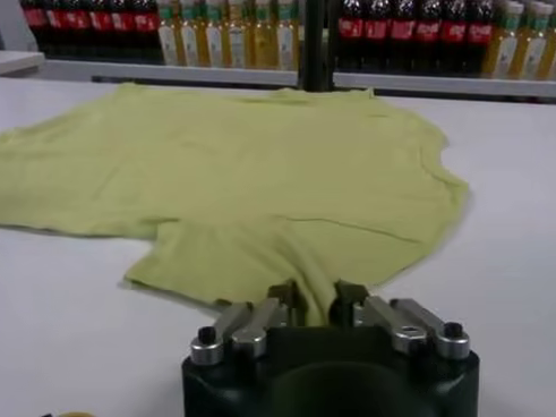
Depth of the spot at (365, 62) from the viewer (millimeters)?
1079 millimeters, roughly.
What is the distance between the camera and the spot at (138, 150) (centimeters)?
About 44 centimeters.
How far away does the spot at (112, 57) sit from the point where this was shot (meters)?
Looks like 1.22 meters.
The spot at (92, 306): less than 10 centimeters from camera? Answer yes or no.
no
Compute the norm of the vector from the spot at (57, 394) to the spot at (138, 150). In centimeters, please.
The distance is about 30 centimeters.
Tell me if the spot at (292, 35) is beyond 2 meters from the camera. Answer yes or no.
no
